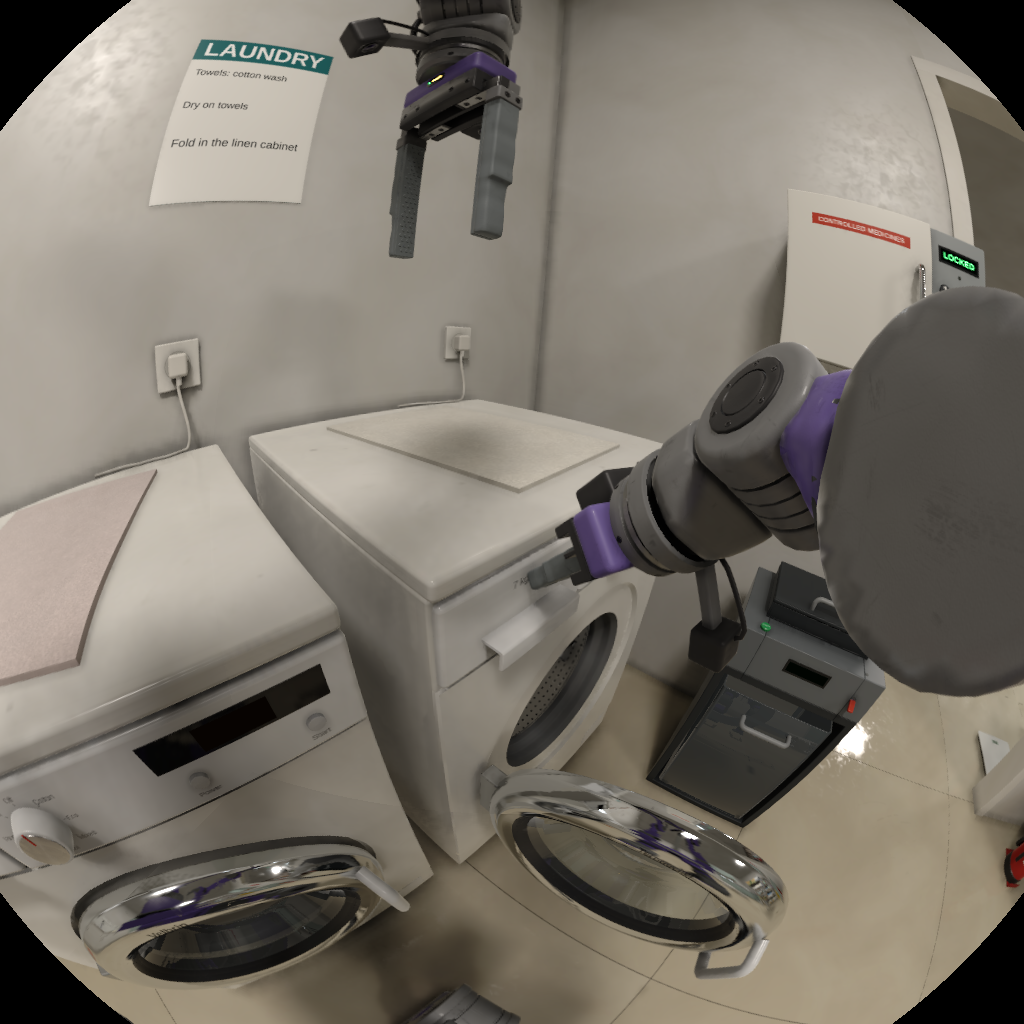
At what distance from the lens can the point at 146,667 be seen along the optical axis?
0.137m

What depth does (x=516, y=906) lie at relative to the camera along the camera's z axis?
52.5 centimetres

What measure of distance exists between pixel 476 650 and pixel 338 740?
5.75 inches

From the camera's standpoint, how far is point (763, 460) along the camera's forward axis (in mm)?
113

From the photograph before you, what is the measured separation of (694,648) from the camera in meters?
0.192

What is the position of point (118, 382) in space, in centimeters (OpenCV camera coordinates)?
(-65.2, -21.5, 36.9)

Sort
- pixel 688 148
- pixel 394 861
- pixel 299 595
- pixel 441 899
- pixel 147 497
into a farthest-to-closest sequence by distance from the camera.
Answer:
pixel 688 148 > pixel 441 899 > pixel 394 861 > pixel 147 497 > pixel 299 595

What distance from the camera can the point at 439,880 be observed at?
57.2cm

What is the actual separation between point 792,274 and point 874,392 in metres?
0.715

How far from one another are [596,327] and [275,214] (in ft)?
2.870

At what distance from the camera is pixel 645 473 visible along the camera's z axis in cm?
18.5

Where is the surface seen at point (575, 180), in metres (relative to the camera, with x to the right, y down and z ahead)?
(0.196, -1.023, 0.865)

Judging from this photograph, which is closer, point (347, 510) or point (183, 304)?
point (347, 510)

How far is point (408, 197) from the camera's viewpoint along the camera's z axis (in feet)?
0.696

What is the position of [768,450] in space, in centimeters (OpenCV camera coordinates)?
(8.7, -2.1, 10.9)

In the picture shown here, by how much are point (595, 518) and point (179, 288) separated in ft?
2.431

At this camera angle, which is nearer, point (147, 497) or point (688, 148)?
point (147, 497)

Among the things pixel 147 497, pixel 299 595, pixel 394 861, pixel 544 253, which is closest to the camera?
pixel 299 595

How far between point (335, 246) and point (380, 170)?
21.5cm

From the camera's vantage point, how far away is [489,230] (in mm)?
178

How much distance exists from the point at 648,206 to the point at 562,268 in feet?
1.101

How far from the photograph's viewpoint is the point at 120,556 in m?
0.218

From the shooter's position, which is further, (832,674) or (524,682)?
(832,674)
